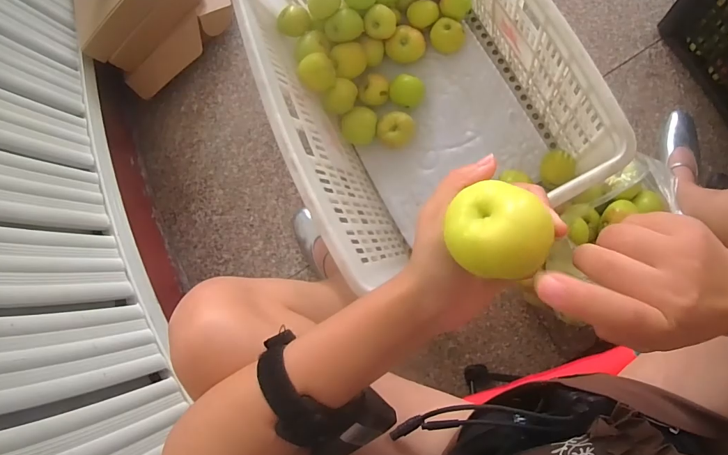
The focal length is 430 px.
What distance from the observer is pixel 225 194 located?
2.860ft

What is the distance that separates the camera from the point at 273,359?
258mm

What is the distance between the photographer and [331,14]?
2.127 feet

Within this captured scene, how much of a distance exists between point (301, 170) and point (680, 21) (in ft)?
2.293

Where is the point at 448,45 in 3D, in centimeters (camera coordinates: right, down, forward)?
(14.1, -31.9, 69.0)

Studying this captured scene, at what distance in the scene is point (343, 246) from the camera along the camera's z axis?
1.657ft

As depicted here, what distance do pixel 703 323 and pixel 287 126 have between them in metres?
0.492

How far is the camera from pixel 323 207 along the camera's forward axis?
0.515m

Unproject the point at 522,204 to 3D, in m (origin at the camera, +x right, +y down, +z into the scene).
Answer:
(0.078, -0.011, 0.201)

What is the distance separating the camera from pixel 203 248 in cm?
88.0

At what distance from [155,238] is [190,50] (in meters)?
0.417

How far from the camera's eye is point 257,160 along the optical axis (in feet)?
2.768

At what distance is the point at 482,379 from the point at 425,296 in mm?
553

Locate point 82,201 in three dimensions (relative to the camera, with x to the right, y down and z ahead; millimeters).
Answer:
(-545, -25, 687)

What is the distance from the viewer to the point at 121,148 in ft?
3.288

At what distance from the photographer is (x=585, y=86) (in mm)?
434
